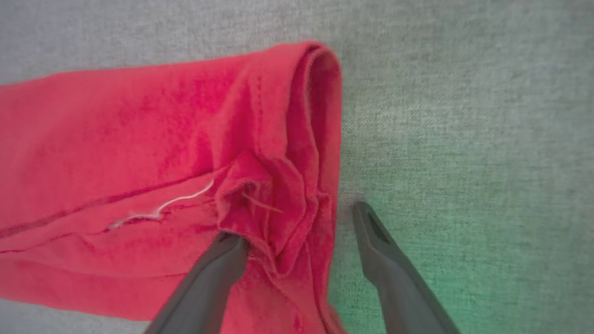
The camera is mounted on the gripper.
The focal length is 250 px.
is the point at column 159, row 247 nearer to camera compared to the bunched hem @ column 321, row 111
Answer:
No
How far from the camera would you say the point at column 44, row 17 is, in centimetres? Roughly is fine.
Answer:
Around 12 cm
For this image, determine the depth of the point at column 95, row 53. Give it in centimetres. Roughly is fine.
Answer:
Around 11 cm
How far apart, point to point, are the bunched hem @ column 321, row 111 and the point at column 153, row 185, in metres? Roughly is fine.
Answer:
Around 0.08 m
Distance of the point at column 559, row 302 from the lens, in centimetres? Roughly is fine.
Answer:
Around 8 cm
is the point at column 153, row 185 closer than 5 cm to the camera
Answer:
No
